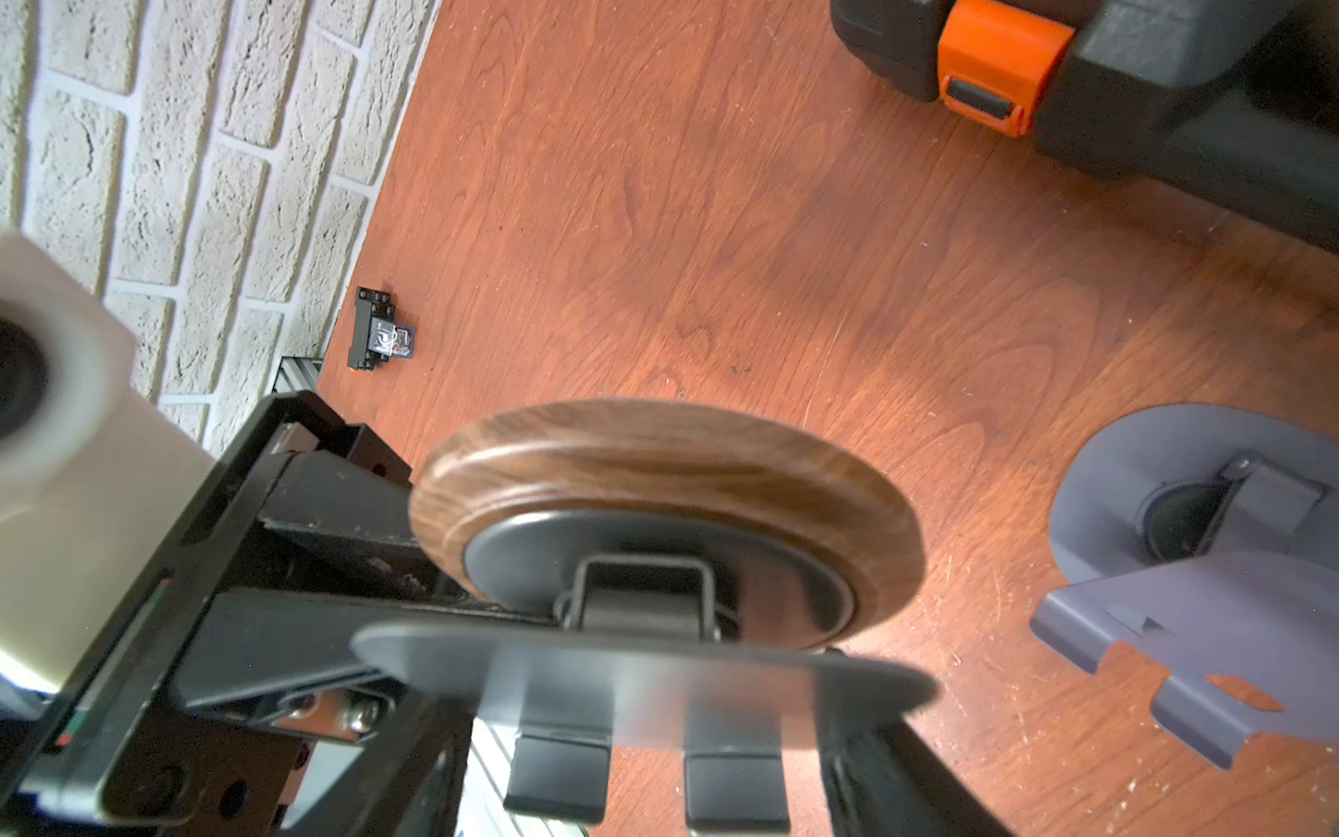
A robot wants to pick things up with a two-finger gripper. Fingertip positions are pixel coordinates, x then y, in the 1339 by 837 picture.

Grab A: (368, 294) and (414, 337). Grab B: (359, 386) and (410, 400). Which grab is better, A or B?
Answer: A

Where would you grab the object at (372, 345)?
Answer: [[379, 273], [389, 374]]

